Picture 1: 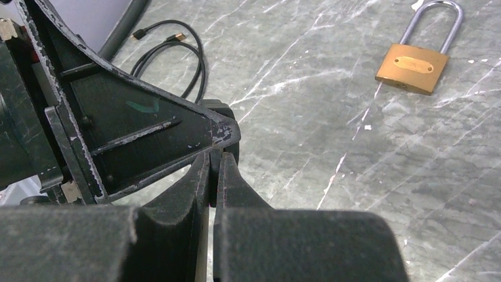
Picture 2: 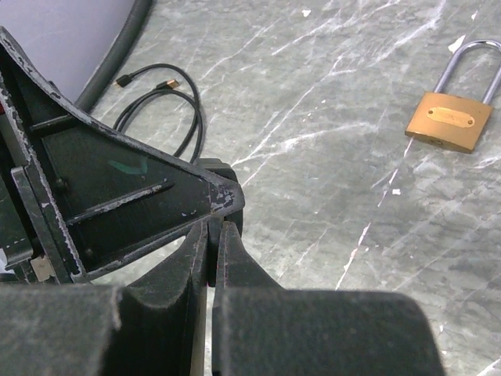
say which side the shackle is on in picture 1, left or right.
right
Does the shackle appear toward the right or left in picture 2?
right
